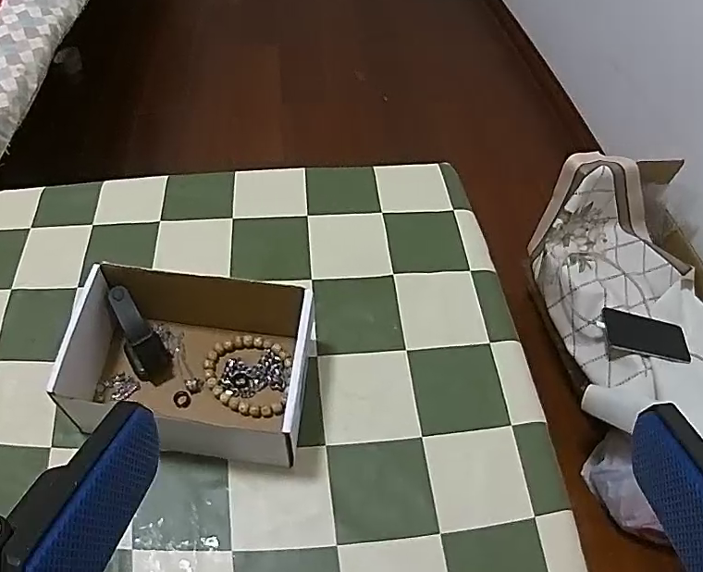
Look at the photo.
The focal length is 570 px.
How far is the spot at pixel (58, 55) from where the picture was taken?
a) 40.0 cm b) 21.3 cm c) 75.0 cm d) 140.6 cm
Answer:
d
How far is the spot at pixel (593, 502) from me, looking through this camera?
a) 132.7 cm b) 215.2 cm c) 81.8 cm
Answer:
c
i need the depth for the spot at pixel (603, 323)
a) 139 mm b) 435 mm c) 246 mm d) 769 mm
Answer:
d
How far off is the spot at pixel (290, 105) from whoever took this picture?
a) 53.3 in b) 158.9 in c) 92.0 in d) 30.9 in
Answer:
a
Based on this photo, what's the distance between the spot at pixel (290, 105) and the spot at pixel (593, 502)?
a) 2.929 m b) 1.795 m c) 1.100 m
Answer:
c
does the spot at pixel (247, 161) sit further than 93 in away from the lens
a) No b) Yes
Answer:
a
